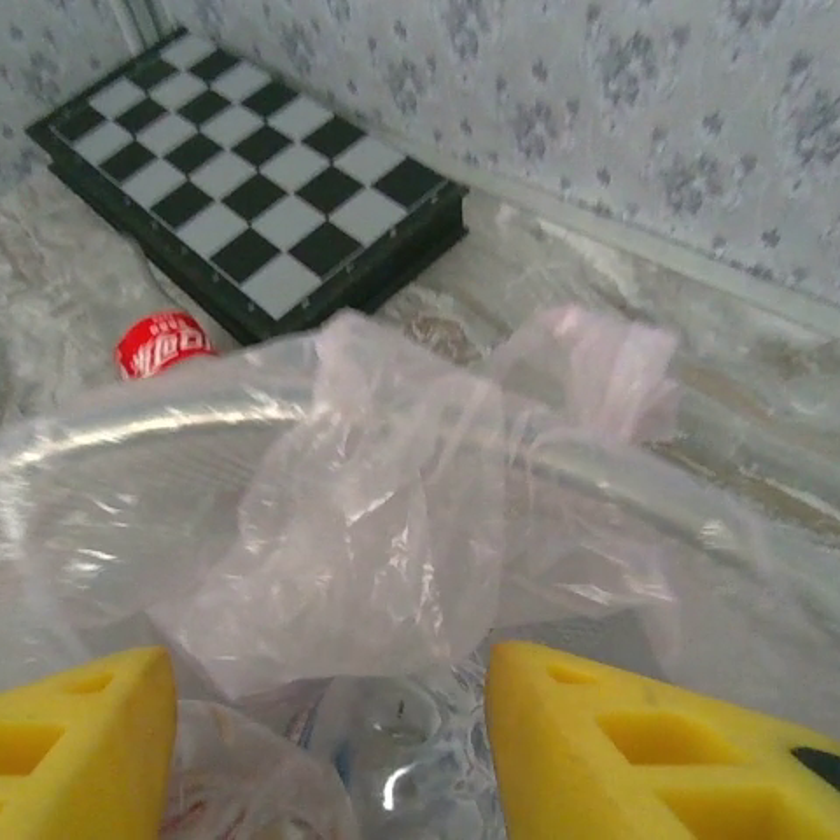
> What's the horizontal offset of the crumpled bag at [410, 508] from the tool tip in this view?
Right 12 mm.
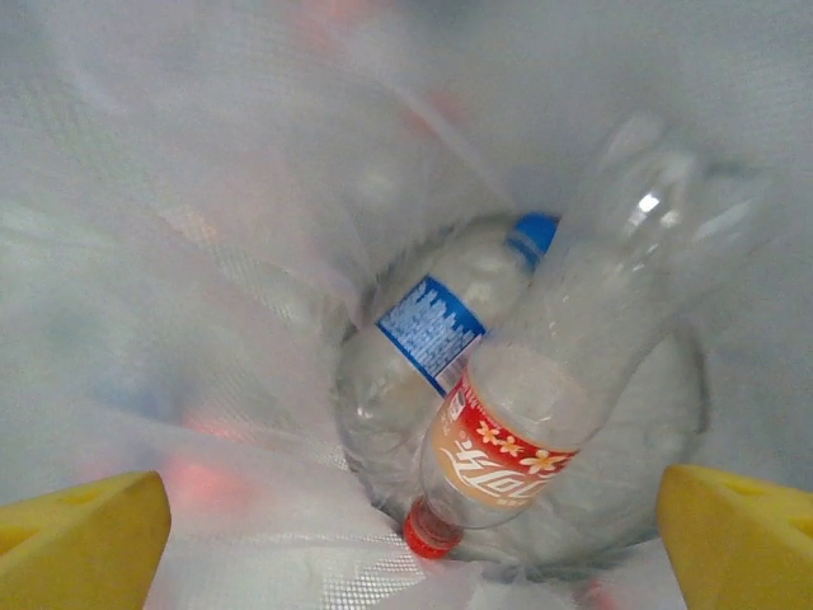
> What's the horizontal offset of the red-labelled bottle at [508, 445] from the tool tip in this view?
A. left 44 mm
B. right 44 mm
B
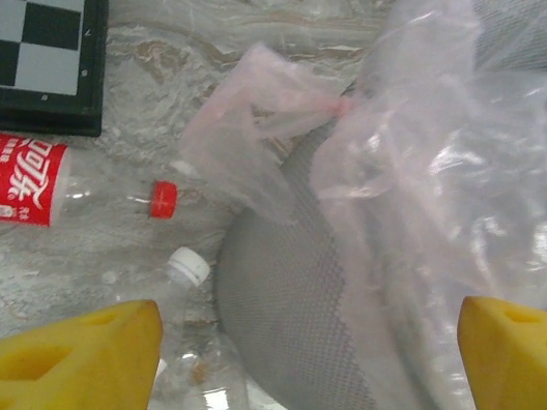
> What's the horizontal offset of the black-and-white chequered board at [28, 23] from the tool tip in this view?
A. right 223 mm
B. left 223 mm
B
